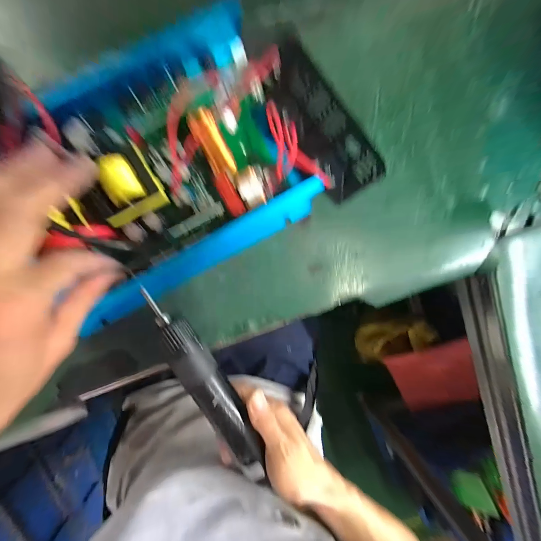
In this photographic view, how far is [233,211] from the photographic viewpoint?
19.3 centimetres

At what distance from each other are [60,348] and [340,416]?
136.8 centimetres

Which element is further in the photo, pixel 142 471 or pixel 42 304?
pixel 142 471

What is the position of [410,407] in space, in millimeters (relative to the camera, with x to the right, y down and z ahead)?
(669, 652, 1117)

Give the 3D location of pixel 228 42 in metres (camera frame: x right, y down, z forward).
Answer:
(-0.033, -0.182, 0.187)

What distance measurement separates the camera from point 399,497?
101.0cm

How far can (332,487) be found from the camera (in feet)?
0.779

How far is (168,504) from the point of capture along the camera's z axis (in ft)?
0.786

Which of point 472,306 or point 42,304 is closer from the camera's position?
point 42,304

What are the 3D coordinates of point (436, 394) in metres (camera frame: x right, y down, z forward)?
(0.677, 0.508, 0.957)

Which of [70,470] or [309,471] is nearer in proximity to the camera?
[309,471]

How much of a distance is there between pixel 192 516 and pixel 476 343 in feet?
1.334

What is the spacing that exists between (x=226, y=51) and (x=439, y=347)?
0.989 meters

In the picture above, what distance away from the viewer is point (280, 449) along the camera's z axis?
213mm

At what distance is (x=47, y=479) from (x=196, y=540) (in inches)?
26.75

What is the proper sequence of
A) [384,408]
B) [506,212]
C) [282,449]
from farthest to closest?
[384,408]
[506,212]
[282,449]

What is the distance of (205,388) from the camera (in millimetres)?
217

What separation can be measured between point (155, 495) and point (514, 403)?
0.434 meters

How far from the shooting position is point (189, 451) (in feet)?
1.077

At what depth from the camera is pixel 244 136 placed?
20.3cm

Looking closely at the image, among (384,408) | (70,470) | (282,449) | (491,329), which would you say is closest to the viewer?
(282,449)

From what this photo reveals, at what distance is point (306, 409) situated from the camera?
1.221 feet

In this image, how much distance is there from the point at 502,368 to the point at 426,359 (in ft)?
2.419
